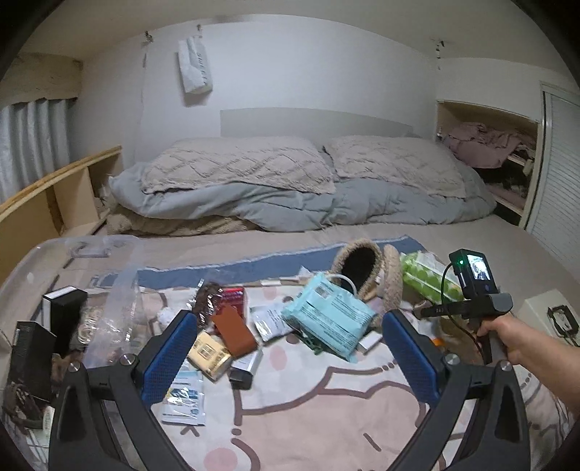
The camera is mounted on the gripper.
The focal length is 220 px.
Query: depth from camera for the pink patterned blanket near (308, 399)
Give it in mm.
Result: 267 mm or so.
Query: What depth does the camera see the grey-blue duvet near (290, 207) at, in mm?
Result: Roughly 701 mm.
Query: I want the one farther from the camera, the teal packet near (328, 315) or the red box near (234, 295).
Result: That would be the red box.
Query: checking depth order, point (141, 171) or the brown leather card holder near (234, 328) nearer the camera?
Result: That's the brown leather card holder near (234, 328).
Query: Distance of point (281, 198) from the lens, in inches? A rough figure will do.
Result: Roughly 28 in from the viewpoint.
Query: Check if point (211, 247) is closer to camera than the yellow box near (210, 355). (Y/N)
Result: N.
